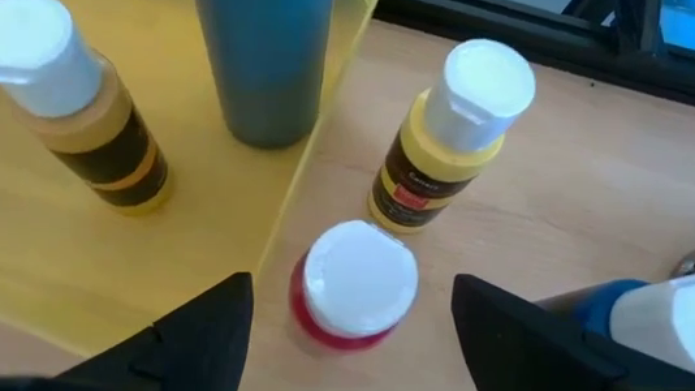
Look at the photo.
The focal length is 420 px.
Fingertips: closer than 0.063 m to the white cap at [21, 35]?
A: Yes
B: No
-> B
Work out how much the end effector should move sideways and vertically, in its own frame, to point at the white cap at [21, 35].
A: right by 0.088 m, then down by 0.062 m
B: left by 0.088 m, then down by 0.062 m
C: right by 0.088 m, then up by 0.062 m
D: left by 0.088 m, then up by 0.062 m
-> D
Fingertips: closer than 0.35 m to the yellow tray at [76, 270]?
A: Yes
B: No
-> A
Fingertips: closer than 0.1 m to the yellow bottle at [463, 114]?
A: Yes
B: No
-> A
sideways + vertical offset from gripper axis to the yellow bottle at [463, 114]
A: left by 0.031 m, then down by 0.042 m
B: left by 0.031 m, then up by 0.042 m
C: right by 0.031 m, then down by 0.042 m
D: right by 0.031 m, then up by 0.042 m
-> D
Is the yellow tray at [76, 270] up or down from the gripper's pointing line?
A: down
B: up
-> A
